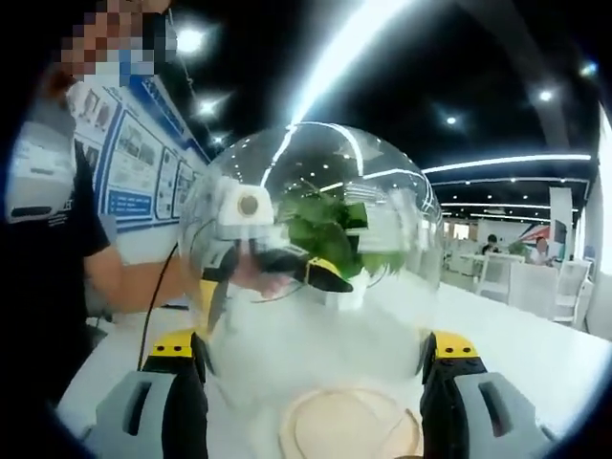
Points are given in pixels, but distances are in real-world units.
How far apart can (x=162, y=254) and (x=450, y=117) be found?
485.6 centimetres

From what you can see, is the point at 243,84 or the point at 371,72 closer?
the point at 371,72

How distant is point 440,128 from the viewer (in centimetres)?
244.0

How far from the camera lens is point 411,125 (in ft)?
8.65

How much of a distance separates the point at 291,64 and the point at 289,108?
976 millimetres

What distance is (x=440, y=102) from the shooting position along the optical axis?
188.8 centimetres

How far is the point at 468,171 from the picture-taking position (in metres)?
3.37

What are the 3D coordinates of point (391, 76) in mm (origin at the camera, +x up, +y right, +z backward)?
(1939, 943, -1752)

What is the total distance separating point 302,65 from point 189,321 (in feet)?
8.85

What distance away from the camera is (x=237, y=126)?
336.6 centimetres

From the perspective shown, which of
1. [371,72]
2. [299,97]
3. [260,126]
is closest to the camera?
[371,72]

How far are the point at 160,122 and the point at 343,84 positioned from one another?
2.51 metres

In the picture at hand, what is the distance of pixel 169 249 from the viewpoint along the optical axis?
2856 mm

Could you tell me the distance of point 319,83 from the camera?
205.2 cm

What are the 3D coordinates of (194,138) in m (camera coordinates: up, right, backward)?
(2.084, -2.517, -3.374)

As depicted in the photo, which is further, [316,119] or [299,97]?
[316,119]

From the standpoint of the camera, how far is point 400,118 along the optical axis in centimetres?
254.2
